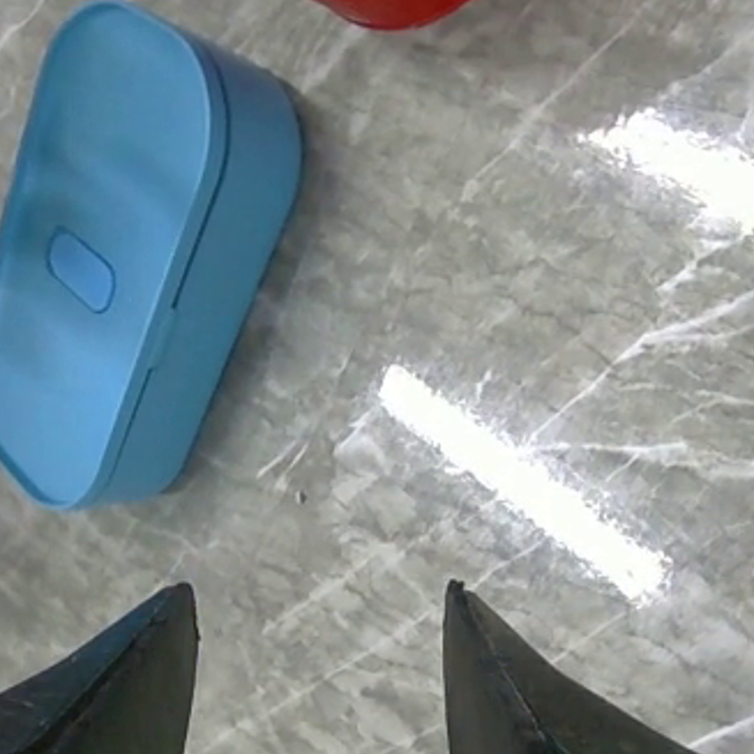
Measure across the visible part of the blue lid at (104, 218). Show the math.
True size: about 18.7 cm
Endpoints: (30, 493), (159, 19)
Apparent size = sqrt((159 - 30)^2 + (493 - 19)^2) = 491 px
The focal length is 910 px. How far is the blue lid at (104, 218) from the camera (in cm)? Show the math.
Distance from the camera = focal length * true size / apparent size = 910 * 18.7 / 491 = 34.7 cm
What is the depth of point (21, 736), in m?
0.087
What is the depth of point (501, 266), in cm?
29.1
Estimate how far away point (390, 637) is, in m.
0.330
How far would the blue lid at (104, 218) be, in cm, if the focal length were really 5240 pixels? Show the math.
Distance from the camera = focal length * true size / apparent size = 5240 * 18.7 / 491 = 199.6 cm
